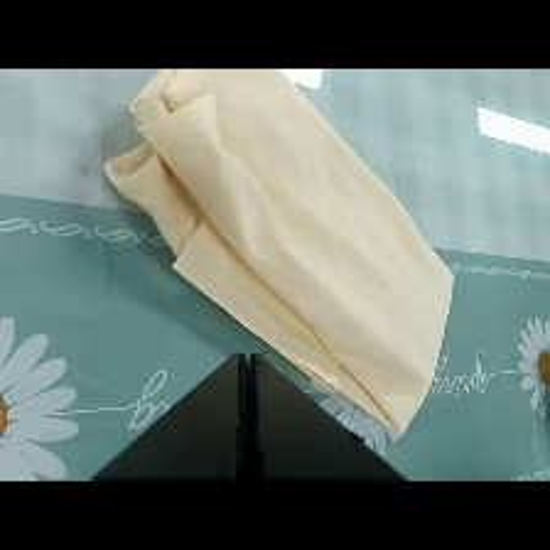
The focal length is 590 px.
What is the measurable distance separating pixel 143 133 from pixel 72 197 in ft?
0.206

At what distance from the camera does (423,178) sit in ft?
2.051

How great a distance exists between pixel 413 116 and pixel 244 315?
33.7 cm

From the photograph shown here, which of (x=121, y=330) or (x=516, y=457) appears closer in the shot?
(x=121, y=330)

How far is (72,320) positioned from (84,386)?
42 mm

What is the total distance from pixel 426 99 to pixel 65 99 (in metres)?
0.416

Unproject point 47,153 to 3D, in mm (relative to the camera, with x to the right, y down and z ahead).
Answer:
(-135, -85, 382)

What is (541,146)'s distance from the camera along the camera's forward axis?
80.1 centimetres

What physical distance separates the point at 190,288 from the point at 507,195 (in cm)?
47.4

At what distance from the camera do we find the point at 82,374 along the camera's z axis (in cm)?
36.9

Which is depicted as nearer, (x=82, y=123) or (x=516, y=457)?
(x=82, y=123)

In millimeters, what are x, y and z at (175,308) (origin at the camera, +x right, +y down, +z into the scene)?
(-57, 17, 418)

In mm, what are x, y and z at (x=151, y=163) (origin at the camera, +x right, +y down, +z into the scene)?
(-71, -82, 395)

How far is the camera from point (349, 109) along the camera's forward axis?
572 mm

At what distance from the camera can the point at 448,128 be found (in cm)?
66.9

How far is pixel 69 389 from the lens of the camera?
0.363 meters

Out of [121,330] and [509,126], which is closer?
[121,330]

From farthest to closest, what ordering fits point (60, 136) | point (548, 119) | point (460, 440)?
point (548, 119), point (460, 440), point (60, 136)

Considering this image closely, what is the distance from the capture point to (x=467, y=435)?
1.942 ft

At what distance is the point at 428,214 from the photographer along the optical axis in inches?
24.34

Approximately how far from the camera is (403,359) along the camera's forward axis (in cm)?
46.3

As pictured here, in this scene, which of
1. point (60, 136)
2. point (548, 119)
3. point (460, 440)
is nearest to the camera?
point (60, 136)

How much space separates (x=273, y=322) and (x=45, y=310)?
0.163 meters
